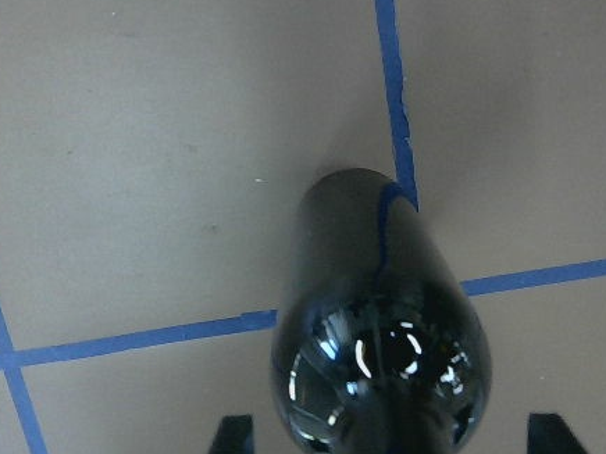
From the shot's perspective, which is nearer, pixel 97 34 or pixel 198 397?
pixel 97 34

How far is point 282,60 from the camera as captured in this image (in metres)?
0.328

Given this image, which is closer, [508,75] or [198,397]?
[508,75]

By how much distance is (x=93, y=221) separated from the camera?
0.358 m

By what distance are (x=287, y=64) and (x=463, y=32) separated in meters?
0.091

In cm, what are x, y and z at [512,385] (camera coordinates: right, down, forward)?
(12.5, 9.5, 38.0)

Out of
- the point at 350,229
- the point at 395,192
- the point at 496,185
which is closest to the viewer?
the point at 350,229

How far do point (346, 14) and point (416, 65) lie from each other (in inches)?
1.73

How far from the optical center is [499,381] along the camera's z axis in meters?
0.380

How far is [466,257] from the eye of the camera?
0.357 metres

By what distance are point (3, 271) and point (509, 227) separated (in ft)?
0.927

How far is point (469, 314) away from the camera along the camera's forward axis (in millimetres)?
205

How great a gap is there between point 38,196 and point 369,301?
23.3 cm

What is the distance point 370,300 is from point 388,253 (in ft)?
0.100

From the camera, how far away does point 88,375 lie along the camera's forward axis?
38.7cm

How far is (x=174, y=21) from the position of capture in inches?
12.78

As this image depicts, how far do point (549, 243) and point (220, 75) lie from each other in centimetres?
20.1

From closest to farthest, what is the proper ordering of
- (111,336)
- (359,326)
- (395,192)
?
(359,326) → (395,192) → (111,336)

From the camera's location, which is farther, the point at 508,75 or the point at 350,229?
the point at 508,75

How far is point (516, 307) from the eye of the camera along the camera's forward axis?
36.5cm

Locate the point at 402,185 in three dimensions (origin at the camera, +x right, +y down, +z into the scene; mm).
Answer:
(54, -23, 345)

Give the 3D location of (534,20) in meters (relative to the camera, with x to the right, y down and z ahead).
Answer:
(0.117, -0.105, 0.317)

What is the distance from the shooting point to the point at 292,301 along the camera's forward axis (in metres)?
0.213
